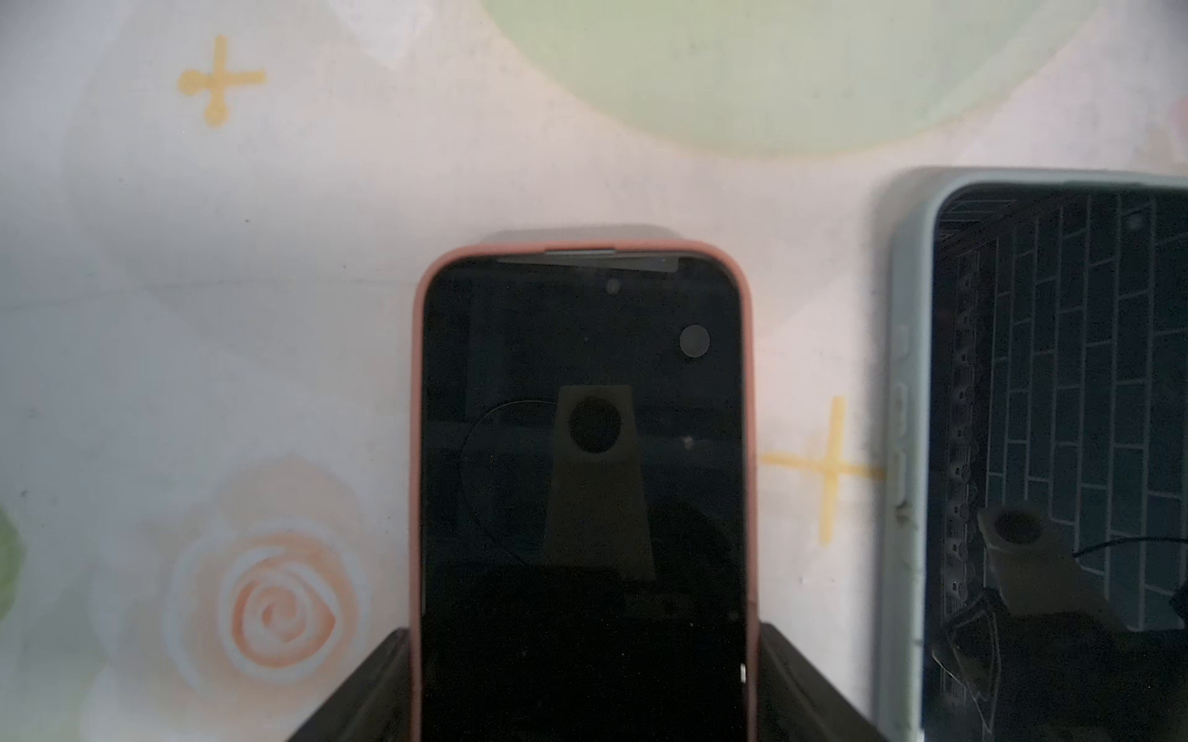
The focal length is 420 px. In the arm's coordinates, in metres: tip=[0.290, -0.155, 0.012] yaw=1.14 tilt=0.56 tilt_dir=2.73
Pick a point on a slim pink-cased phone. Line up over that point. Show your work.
Slim pink-cased phone: at (628, 245)
Spot straight below the gripper: (580, 631)
Gap right in the image ≈ 0.011 m
Gap up in the image ≈ 0.082 m
Image right, in the arm's axes = (cos(yaw), sin(yaw)) = (cos(1.14), sin(1.14)) = (0.418, 0.909)
Image up, in the arm's axes = (-sin(yaw), cos(yaw)) = (-0.909, 0.418)
Move = gap right · image right + gap up · image up = 0.011 · (0.418, 0.909) + 0.082 · (-0.909, 0.418) = (-0.070, 0.044) m
Goal = tip + move = (0.290, -0.155) + (-0.070, 0.044) = (0.220, -0.111) m
Distance to move = √((-0.070)² + 0.044²) = 0.083 m
Lined up already (within 0.02 m)? 0.083 ≥ 0.02, so no
